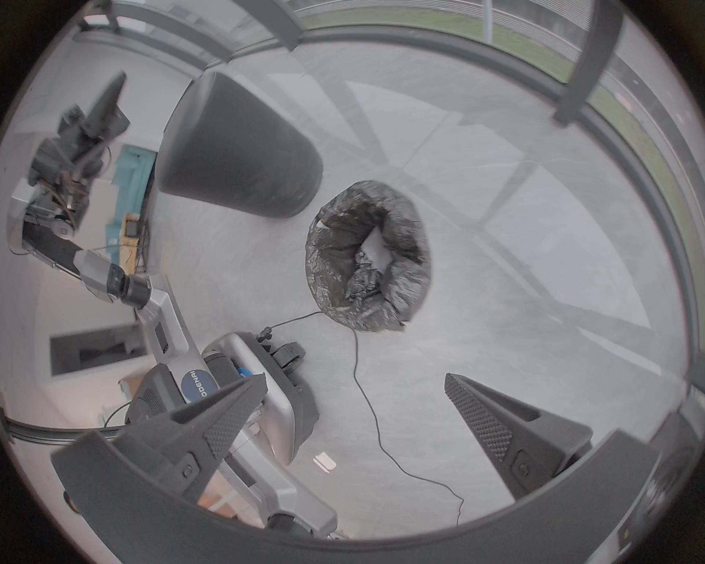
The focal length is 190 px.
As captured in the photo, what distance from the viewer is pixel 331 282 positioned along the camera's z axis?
37.8cm

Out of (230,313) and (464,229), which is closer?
(464,229)

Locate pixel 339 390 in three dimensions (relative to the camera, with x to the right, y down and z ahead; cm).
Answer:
(-4.6, 39.0, 62.8)

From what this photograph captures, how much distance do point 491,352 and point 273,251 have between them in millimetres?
820

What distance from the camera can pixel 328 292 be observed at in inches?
14.25

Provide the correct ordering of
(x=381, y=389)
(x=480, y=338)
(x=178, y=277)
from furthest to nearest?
(x=178, y=277) > (x=381, y=389) > (x=480, y=338)

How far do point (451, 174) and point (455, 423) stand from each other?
74.7cm

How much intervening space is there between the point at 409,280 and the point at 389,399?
477mm

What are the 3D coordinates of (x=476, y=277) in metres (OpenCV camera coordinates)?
(0.326, -0.015, 0.448)

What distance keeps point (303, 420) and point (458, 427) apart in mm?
498

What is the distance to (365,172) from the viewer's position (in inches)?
21.78

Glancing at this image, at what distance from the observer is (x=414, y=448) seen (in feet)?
1.705

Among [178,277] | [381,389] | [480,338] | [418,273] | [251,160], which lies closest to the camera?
[418,273]

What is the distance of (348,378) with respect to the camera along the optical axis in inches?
24.08

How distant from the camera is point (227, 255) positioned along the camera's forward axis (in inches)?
34.02

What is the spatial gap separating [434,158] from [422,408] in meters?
0.758

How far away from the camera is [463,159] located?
43.2 centimetres

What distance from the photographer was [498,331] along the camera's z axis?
0.426m

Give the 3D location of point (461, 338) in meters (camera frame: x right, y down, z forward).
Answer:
(0.300, 0.153, 0.468)

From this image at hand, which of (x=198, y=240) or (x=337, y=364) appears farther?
(x=198, y=240)

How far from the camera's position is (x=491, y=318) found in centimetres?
43.4

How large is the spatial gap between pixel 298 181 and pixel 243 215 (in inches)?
18.04
